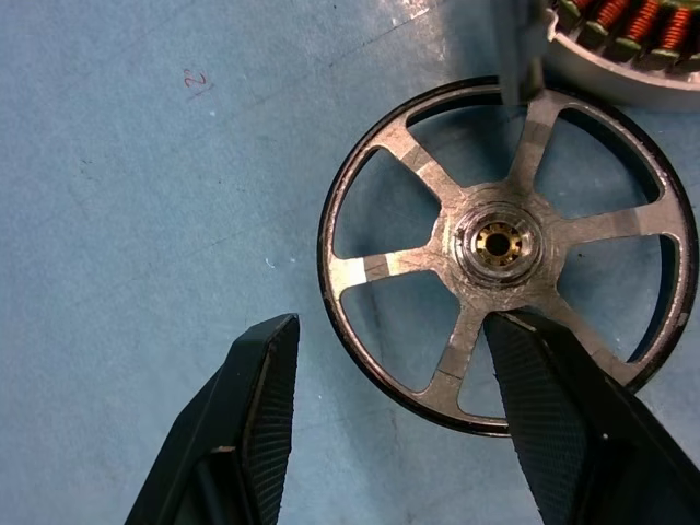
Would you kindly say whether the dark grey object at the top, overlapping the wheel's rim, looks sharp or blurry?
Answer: It looks blurry
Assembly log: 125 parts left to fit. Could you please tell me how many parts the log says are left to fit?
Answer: 125 parts
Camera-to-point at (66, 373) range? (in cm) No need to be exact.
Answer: 18
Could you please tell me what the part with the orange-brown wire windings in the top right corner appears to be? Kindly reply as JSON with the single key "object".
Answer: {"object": "motor stator"}
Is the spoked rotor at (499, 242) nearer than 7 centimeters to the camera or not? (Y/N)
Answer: N
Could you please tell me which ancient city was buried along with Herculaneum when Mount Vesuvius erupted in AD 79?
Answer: The city of Pompeii was buried in that eruption.
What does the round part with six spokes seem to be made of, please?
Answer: Mostly metal
